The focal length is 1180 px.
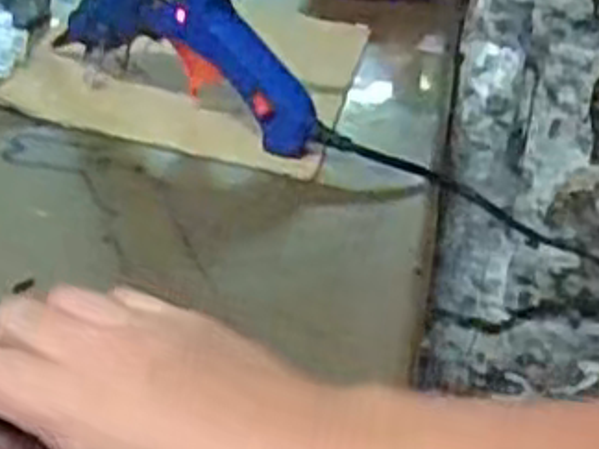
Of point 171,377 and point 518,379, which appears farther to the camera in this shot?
point 518,379

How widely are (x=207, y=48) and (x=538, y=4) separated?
16.5cm

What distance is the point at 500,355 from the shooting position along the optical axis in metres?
0.650

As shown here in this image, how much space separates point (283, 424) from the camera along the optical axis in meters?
0.339

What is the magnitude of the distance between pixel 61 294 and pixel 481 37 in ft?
1.110

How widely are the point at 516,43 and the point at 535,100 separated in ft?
0.104

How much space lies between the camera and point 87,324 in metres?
0.364

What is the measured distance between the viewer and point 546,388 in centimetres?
65.6

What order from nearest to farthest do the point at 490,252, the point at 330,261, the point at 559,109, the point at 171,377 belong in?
the point at 171,377, the point at 330,261, the point at 559,109, the point at 490,252

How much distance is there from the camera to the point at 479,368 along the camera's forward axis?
665 millimetres

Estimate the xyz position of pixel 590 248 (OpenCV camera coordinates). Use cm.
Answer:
(14.4, 1.2, 59.7)

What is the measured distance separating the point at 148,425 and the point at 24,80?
0.288m

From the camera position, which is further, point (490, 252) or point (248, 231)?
point (490, 252)

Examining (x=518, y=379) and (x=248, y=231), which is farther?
(x=518, y=379)

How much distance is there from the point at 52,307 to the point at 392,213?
0.614 feet

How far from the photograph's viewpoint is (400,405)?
35.2cm

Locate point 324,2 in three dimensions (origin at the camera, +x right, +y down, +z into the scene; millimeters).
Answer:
(15, -132, 705)

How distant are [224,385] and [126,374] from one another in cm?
2.9

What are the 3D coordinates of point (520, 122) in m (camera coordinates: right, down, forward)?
(0.116, -0.054, 0.630)

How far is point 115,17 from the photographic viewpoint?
553 millimetres

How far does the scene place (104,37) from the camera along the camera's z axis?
0.570 m

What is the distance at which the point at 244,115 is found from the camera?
1.862 ft

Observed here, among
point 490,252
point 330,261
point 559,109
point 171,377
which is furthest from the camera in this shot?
point 490,252
